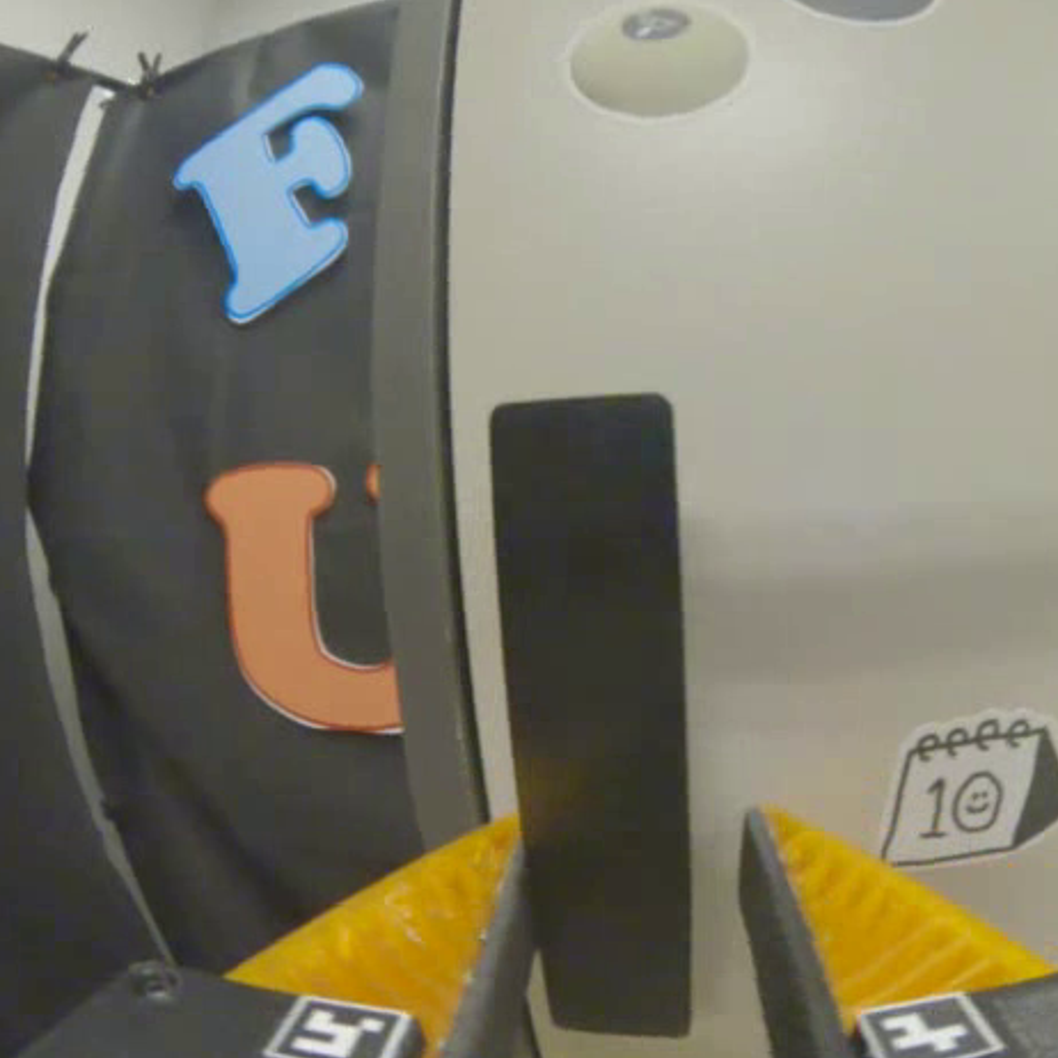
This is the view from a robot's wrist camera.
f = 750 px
| the black vertical handle at (589, 658) - width | 0.029m. |
| 3D distance between the white shoe cabinet door at (1017, 452) and the black vertical handle at (589, 658) | 0.095m. |
